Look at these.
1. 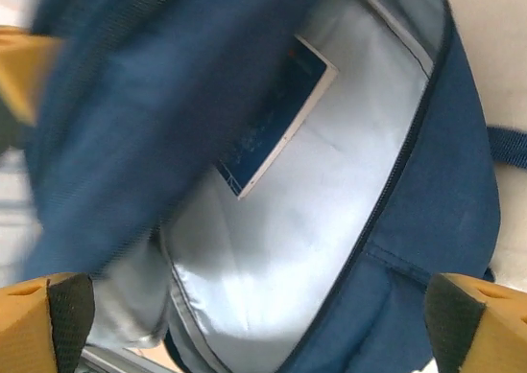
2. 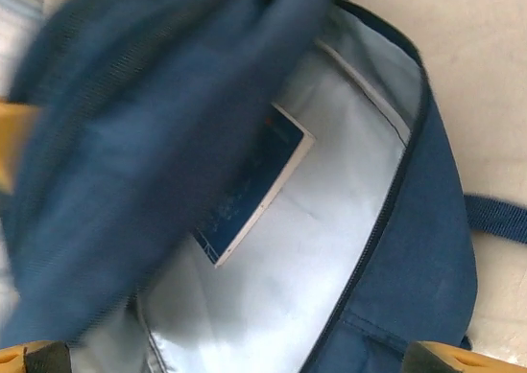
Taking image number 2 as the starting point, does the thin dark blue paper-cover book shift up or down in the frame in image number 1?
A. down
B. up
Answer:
B. up
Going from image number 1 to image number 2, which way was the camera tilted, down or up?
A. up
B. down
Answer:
A. up
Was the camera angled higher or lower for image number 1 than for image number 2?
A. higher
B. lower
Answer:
B. lower
